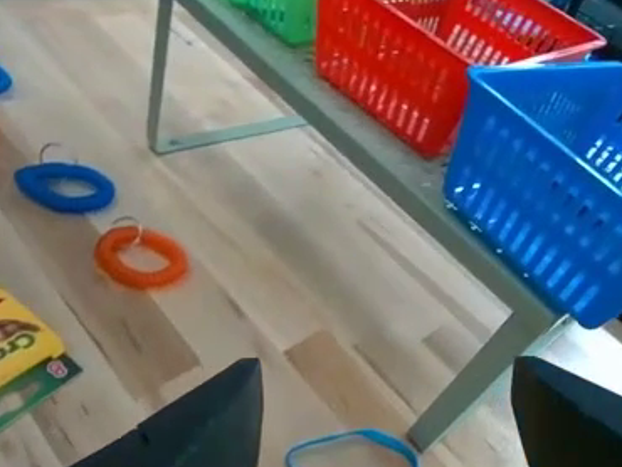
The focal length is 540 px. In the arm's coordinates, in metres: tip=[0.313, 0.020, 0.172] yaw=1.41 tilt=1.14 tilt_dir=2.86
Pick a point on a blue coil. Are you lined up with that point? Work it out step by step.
Blue coil: pixel (64, 187)
Going straight down, the gripper lands: below the picture
Error right in the picture ≈ -0.166 m
Error up in the picture ≈ 0.245 m
Picture right, in the arm's axes = (cos(yaw), sin(yaw)) = (cos(1.41), sin(1.41)) = (0.160, 0.987)
Picture up, in the arm's axes = (-sin(yaw), cos(yaw)) = (-0.987, 0.160)
Move = error right × picture right + error up × picture up = -0.166 × (0.160, 0.987) + 0.245 × (-0.987, 0.160) = (-0.268, -0.125) m
Goal = tip + move = (0.313, 0.020) + (-0.268, -0.125) = (0.045, -0.105) m
Distance to move = √((-0.268)² + (-0.125)²) = 0.296 m
Lined up (within 0.02 m)? 0.296 ≥ 0.02, so no
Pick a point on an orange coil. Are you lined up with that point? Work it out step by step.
Orange coil: pixel (143, 257)
Going straight down, the gripper lands: below the picture
Error right in the picture ≈ -0.100 m
Error up in the picture ≈ 0.197 m
Picture right, in the arm's axes = (cos(yaw), sin(yaw)) = (cos(1.41), sin(1.41)) = (0.160, 0.987)
Picture up, in the arm's axes = (-sin(yaw), cos(yaw)) = (-0.987, 0.160)
Move = error right × picture right + error up × picture up = -0.100 × (0.160, 0.987) + 0.197 × (-0.987, 0.160) = (-0.210, -0.067) m
Goal = tip + move = (0.313, 0.020) + (-0.210, -0.067) = (0.103, -0.047) m
Distance to move = √((-0.210)² + (-0.067)²) = 0.220 m
Lined up (within 0.02 m)? 0.220 ≥ 0.02, so no
